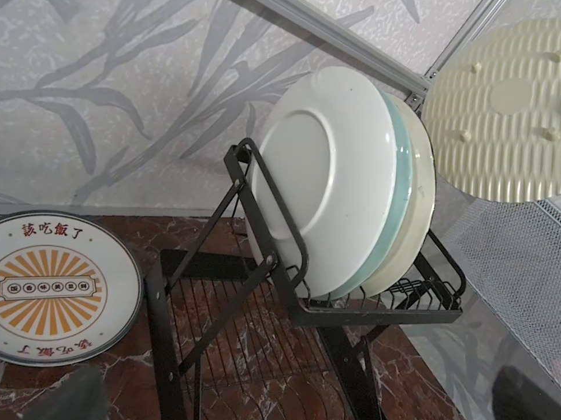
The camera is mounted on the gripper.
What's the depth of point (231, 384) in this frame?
The camera is 53.3 centimeters from point (231, 384).
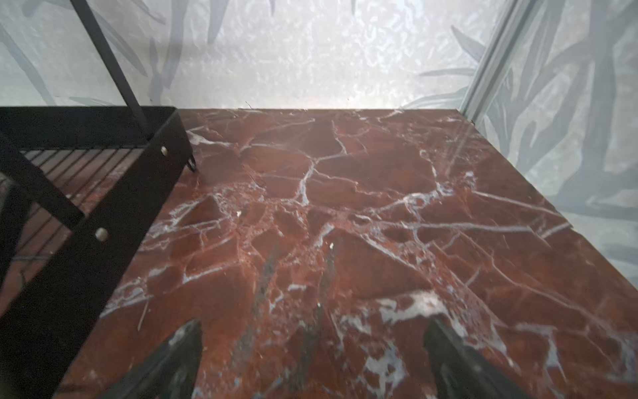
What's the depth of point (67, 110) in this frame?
The camera is 25.1 centimeters from point (67, 110).
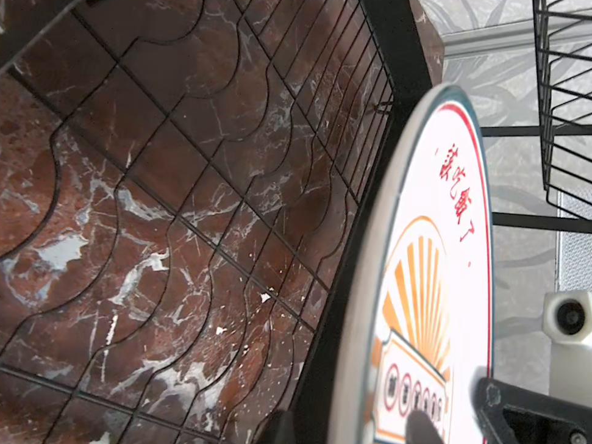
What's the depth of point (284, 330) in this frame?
The camera is 36.1 centimeters from point (284, 330).
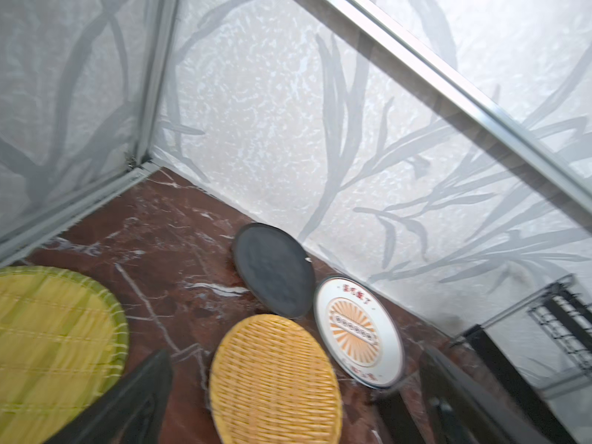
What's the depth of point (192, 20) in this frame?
The camera is 41.3 centimeters from point (192, 20).
